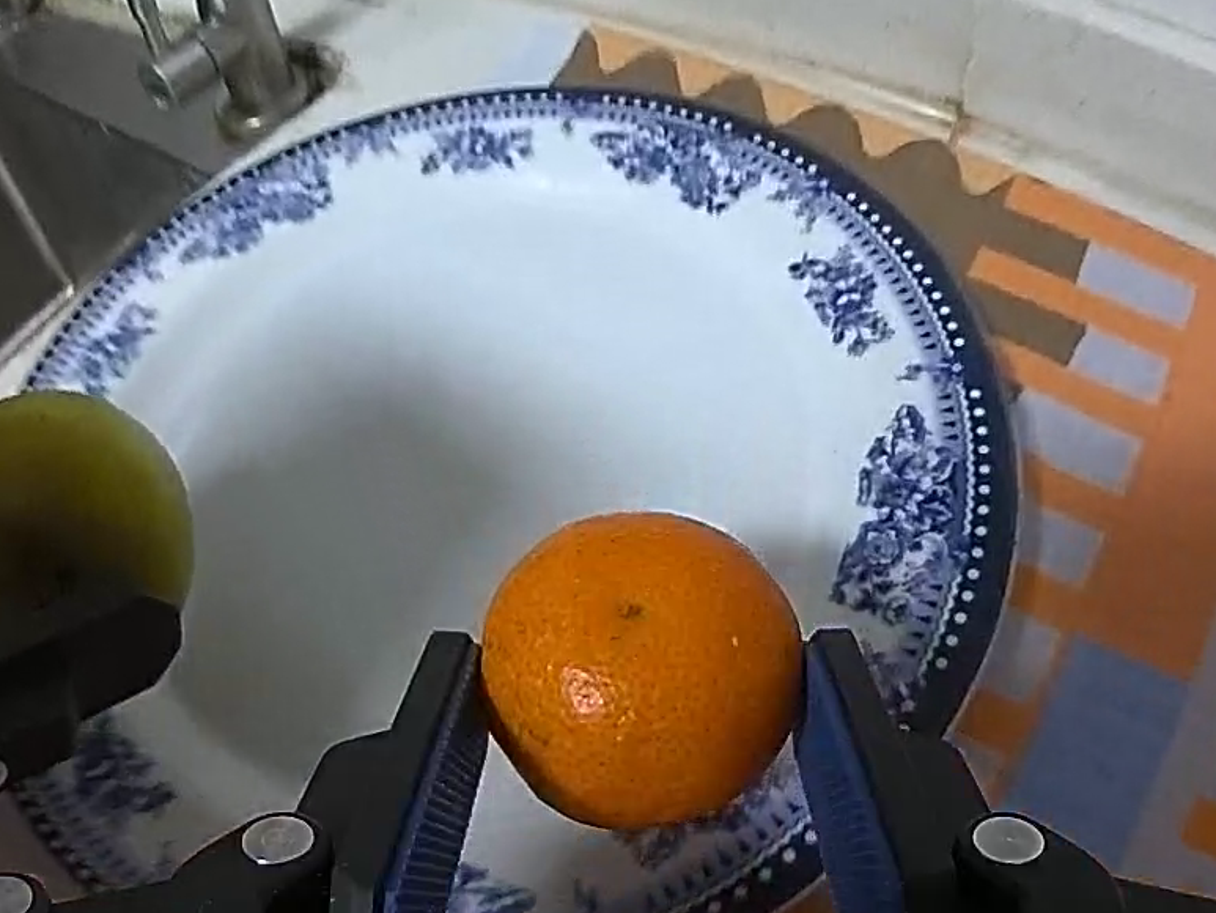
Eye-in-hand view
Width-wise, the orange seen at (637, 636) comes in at 38 millimetres.
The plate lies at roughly 213 millimetres from the camera.
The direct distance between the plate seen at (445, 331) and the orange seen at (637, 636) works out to 121 millimetres.
